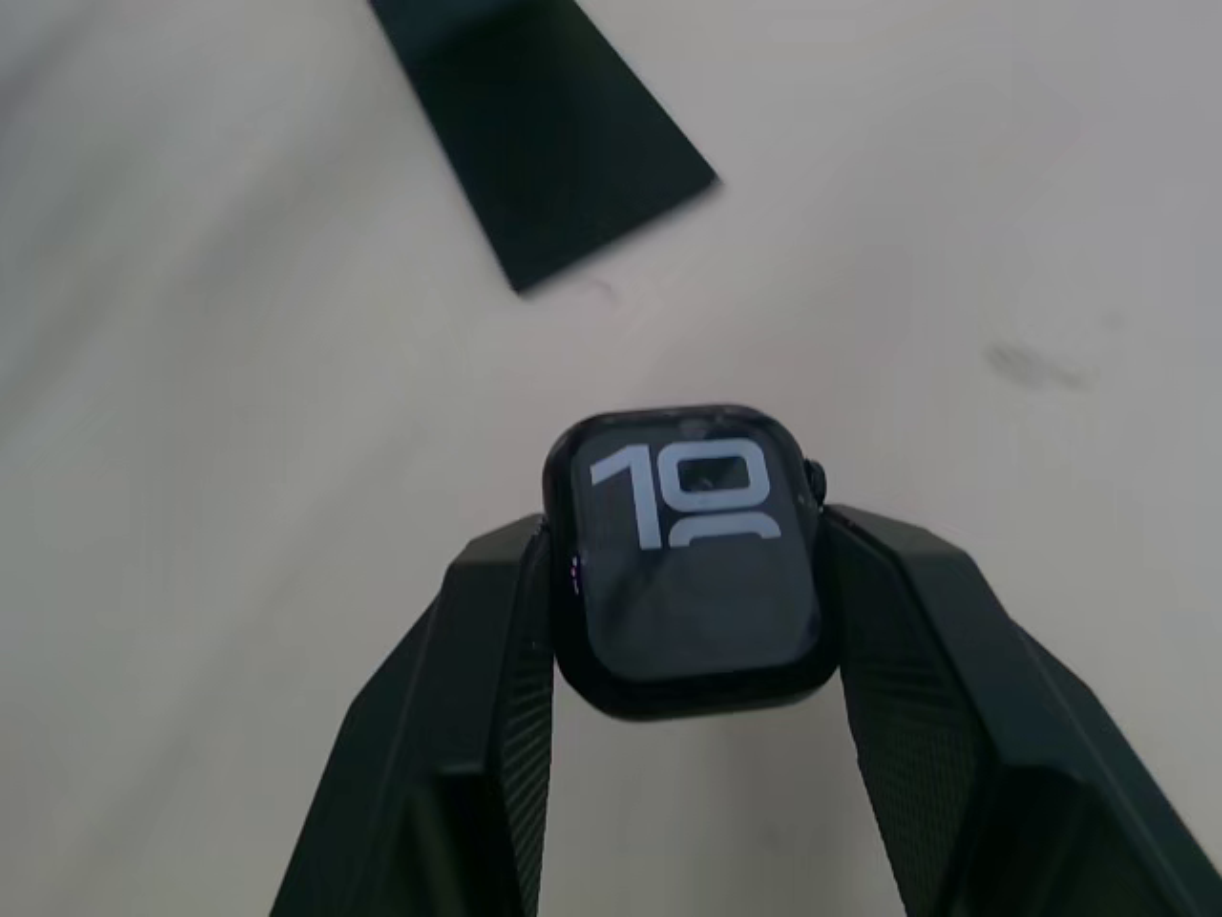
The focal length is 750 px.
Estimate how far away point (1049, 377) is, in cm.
14.9
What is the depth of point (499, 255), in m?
0.190
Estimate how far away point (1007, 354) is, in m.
0.152
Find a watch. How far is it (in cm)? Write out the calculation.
Pixel: (694, 597)
Endpoints: (552, 573), (828, 548)
Apparent size = sqrt((828 - 552)^2 + (573 - 548)^2) = 277 px
Physical size: about 3.4 cm
Depth = focal length * physical size / apparent size = 750 * 3.4 / 277 = 9.2 cm
